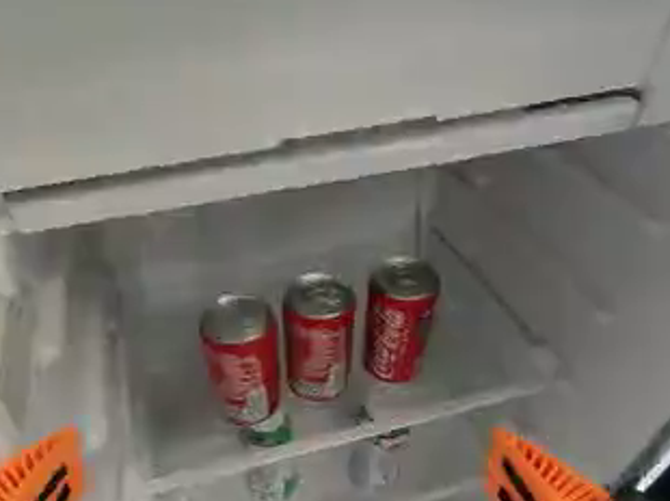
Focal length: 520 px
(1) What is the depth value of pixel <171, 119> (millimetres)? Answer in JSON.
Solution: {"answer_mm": 222}
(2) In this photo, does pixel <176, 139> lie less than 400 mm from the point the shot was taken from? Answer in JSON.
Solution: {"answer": true}
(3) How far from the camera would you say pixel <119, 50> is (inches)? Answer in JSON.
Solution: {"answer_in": 8}
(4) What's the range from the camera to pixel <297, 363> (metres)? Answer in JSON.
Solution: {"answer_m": 0.42}
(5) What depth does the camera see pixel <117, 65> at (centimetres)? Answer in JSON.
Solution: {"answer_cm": 20}
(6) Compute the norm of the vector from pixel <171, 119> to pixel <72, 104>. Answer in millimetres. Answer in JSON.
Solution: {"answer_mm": 39}
